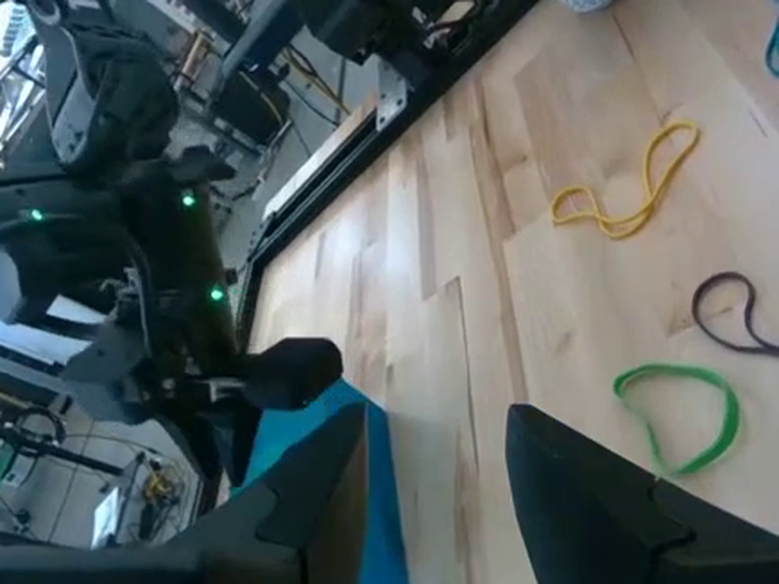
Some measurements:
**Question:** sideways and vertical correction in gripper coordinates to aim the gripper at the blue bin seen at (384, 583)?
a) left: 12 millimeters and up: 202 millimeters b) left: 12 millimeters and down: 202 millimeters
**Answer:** b

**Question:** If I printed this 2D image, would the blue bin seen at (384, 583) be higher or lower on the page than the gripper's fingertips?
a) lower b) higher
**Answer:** a

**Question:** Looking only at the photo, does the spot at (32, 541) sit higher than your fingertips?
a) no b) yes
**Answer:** a

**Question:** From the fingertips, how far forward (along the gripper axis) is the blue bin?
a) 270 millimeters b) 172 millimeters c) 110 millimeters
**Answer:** b

